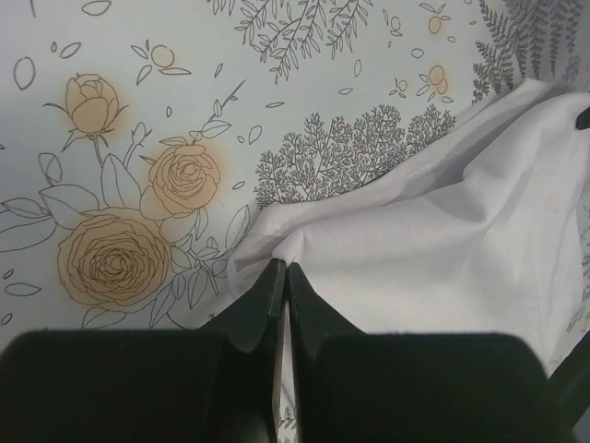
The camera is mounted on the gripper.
The distance separating the spot at pixel (129, 17) and the cloth at (433, 241) is roughly 161 millimeters.
The camera sees the spot at pixel (454, 313) at a depth of 213 millimeters.
Comparing the cloth at (433, 241) and the spot at pixel (41, 329), the smaller distance from the camera belongs to the spot at pixel (41, 329).
In this image, the depth of the spot at pixel (364, 278) is roughly 180 millimeters.
Seen from the camera, the spot at pixel (451, 52) lies at a depth of 191 millimeters.
Out of the spot at pixel (464, 408) and the spot at pixel (129, 17), the one further from the camera is the spot at pixel (129, 17).
